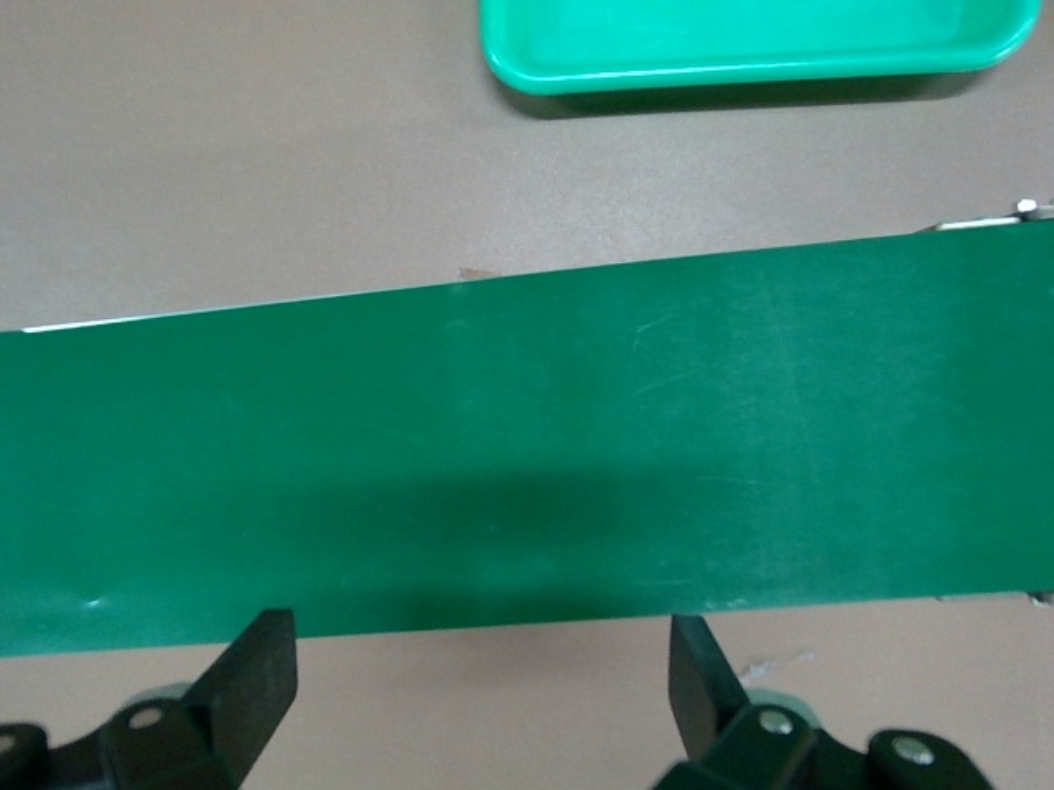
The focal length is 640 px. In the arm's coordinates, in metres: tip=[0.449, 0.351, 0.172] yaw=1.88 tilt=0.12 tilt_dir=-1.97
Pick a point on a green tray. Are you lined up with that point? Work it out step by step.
Green tray: pixel (544, 45)
Where the gripper would land: (526, 527)
Offset right in the image ≈ 0.007 m
Offset up in the image ≈ 0.233 m
Image right, in the arm's axes = (cos(yaw), sin(yaw)) = (cos(1.88), sin(1.88)) = (-0.304, 0.953)
Image up, in the arm's axes = (-sin(yaw), cos(yaw)) = (-0.953, -0.304)
Move = offset right × image right + offset up × image up = 0.007 × (-0.304, 0.953) + 0.233 × (-0.953, -0.304) = (-0.224, -0.064) m
New position = tip + move = (0.449, 0.351) + (-0.224, -0.064) = (0.225, 0.287) m
Length of the move = √((-0.224)² + (-0.064)²) = 0.233 m
Lined up (within 0.02 m)? 0.233 ≥ 0.02, so no
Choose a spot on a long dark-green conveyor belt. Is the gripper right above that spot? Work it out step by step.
Long dark-green conveyor belt: pixel (802, 423)
Where the gripper would land: (526, 527)
Offset right in the image ≈ 0.115 m
Offset up in the image ≈ 0.043 m
Image right, in the arm's axes = (cos(yaw), sin(yaw)) = (cos(1.88), sin(1.88)) = (-0.304, 0.953)
Image up, in the arm's axes = (-sin(yaw), cos(yaw)) = (-0.953, -0.304)
Move = offset right × image right + offset up × image up = 0.115 × (-0.304, 0.953) + 0.043 × (-0.953, -0.304) = (-0.076, 0.097) m
New position = tip + move = (0.449, 0.351) + (-0.076, 0.097) = (0.373, 0.448) m
Length of the move = √((-0.076)² + 0.097²) = 0.123 m
Lined up (within 0.02 m)? 0.123 ≥ 0.02, so no
